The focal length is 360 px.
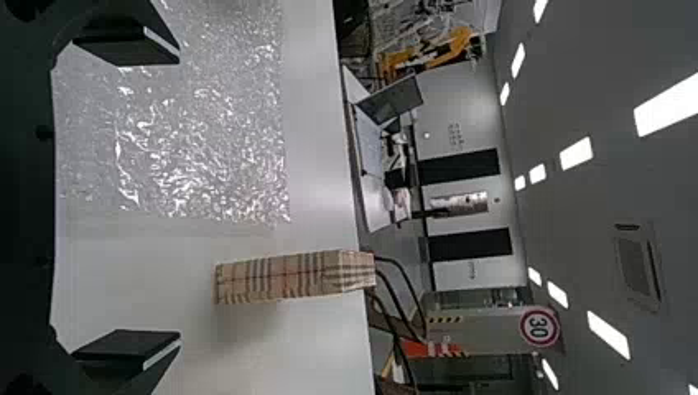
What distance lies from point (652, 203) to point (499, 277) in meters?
6.265

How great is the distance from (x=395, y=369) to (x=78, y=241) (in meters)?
4.948

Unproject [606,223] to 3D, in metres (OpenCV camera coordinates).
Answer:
(2.949, 0.318, 4.150)

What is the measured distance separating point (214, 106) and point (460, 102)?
9593mm

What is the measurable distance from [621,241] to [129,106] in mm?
4750

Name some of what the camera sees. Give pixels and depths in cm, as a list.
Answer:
- pale wall panel (455, 94): 920.9 cm

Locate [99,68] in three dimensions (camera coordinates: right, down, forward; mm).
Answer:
(-147, -74, 204)

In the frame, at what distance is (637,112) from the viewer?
3.144 metres

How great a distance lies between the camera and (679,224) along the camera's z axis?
112.15 inches

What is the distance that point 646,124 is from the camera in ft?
10.024

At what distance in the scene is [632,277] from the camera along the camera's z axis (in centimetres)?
368.4

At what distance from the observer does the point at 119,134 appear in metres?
0.211

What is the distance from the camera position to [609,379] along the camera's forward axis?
4695 mm

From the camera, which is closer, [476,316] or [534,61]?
[534,61]

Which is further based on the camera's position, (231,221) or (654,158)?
(654,158)

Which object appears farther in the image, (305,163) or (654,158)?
(654,158)

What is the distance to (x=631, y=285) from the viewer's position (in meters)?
3.756

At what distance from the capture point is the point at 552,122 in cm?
560.3
